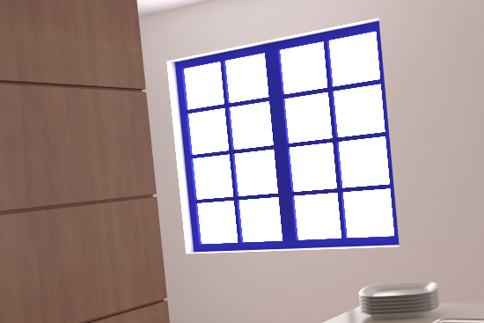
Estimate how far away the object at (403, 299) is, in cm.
228.0
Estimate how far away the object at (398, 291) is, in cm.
228.0
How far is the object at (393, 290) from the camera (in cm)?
227.9
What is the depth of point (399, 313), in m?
2.271
